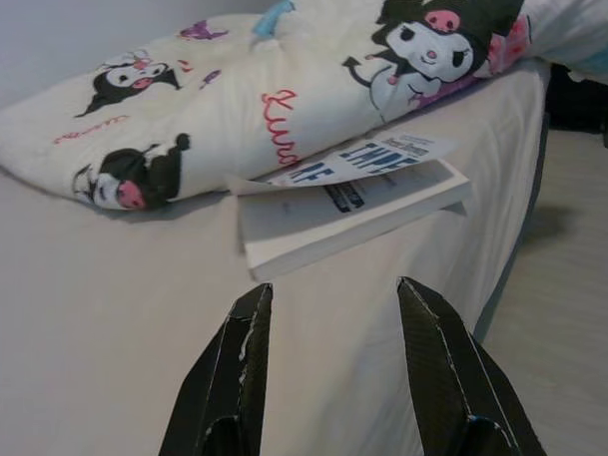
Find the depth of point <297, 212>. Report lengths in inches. About 14.7 inches from the camera.
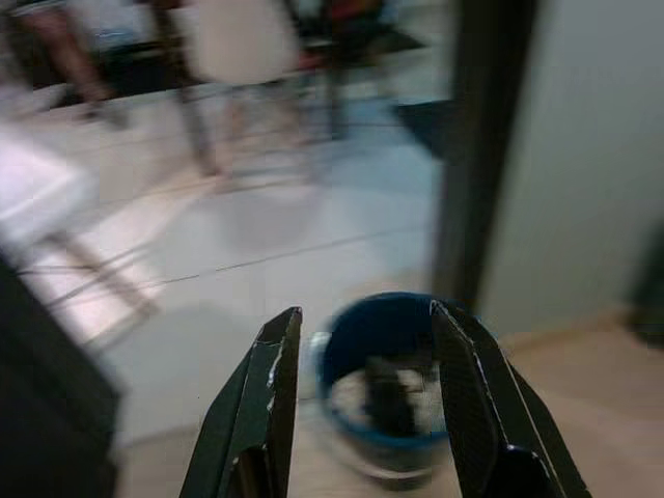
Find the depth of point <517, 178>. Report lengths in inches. About 25.4 inches from the camera.
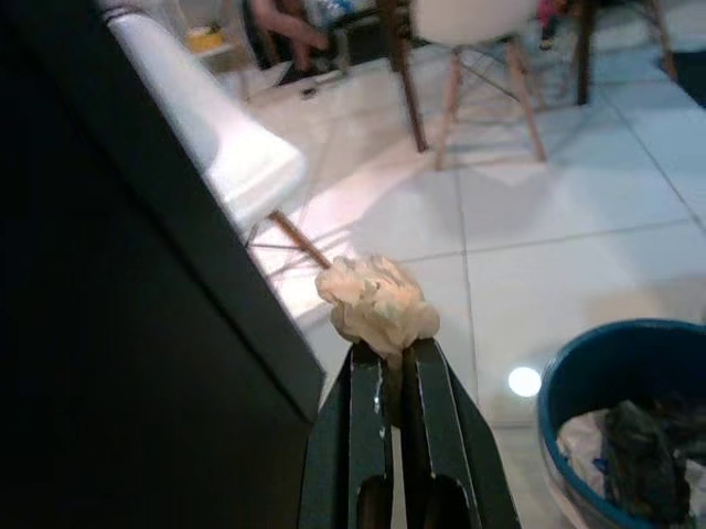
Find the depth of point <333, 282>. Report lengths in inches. About 3.9 inches from the camera.
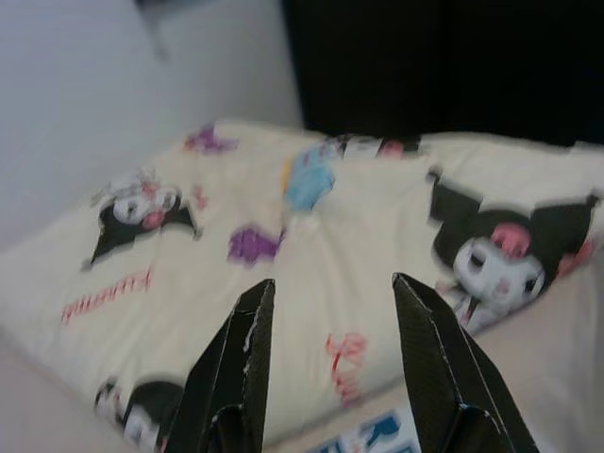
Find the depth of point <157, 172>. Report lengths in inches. About 30.2 inches from the camera.
